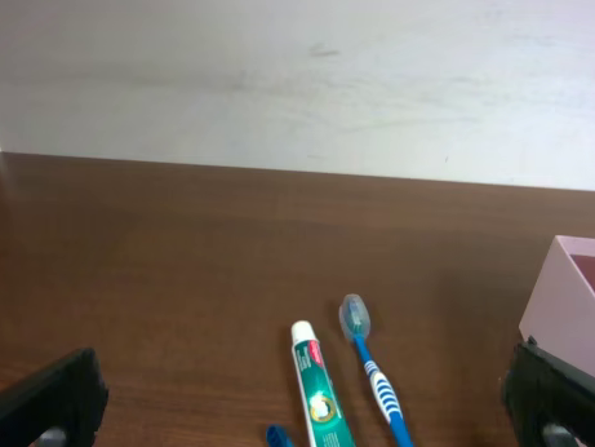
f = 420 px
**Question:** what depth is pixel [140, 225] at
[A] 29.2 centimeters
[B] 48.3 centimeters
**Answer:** [B] 48.3 centimeters

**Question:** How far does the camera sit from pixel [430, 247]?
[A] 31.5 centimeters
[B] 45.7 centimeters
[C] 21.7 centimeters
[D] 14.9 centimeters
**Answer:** [B] 45.7 centimeters

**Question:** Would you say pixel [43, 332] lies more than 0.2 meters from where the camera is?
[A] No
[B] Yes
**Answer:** [B] Yes

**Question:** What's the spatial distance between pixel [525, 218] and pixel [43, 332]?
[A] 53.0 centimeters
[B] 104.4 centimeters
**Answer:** [A] 53.0 centimeters

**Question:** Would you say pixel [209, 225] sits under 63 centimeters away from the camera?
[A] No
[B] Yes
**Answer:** [B] Yes

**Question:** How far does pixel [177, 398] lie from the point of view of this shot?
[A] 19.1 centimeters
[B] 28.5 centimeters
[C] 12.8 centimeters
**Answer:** [B] 28.5 centimeters

